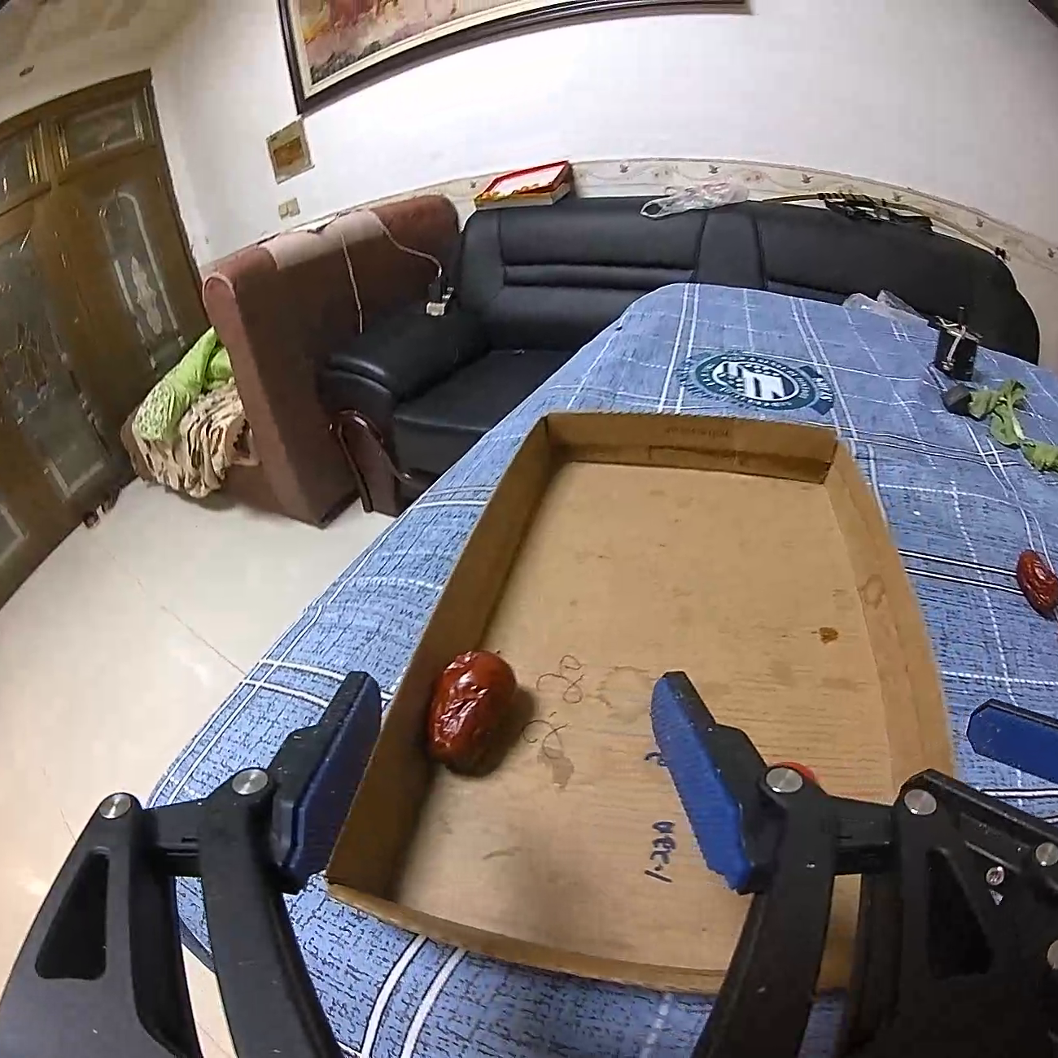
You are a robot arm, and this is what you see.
[request] Would you mind estimating how wide the wrinkled dark red date seen at (x=477, y=684) is?
[A] 1.9 inches
[B] 1.1 inches
[C] 3.2 inches
[reply] B
[request] In this picture, how far from the camera is the cardboard box seen at (x=631, y=548)?
[A] 42.2 inches
[B] 5.3 inches
[C] 21.1 inches
[D] 10.6 inches
[reply] D
[request] Between the wrinkled dark red date seen at (x=477, y=684) and the blue plaid cloth, which is nearer the lens?
[A] the wrinkled dark red date
[B] the blue plaid cloth
[reply] A
[request] Not the pixel distance, the real one: how far is the blue plaid cloth seen at (x=933, y=461) from the wrinkled dark red date seen at (x=477, y=684)?
[A] 10.6 inches
[B] 15.2 inches
[reply] B
